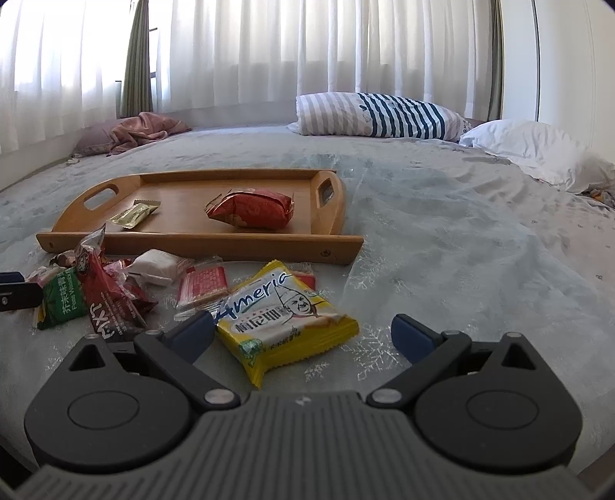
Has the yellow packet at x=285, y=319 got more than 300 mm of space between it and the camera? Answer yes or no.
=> No.
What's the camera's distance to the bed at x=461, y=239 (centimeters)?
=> The depth is 28.5 cm.
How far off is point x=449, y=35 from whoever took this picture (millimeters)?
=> Depth: 1258 mm.
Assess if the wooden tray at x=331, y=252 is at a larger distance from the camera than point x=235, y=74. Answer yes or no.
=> No.
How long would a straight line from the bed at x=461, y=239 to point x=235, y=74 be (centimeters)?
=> Estimated: 170.9 cm.
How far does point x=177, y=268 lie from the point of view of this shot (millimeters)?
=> The depth is 212 mm.
